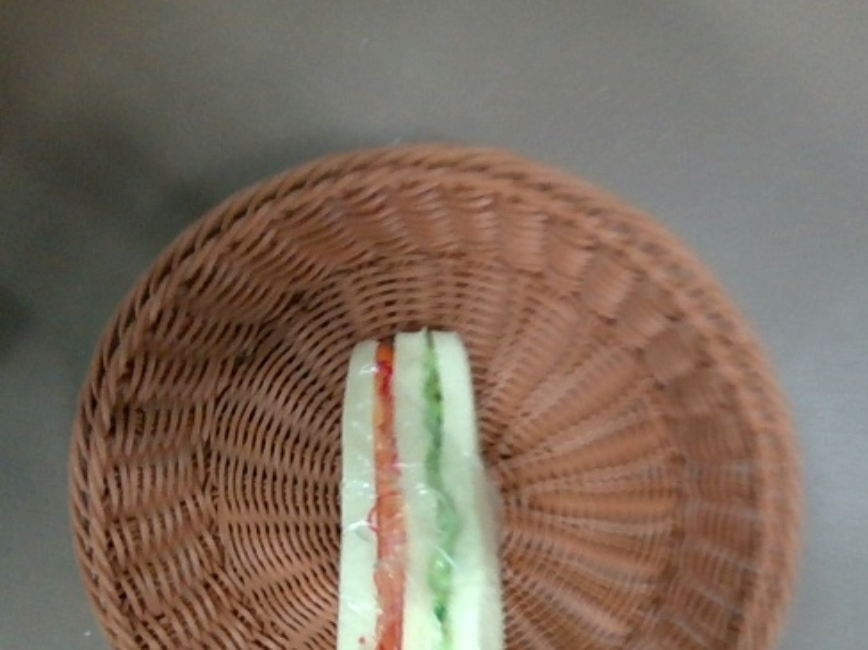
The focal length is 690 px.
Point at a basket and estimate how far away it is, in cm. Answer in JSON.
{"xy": [638, 442], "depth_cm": 29.9}
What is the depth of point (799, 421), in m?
0.31
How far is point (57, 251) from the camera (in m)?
0.31
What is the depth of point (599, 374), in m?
0.30
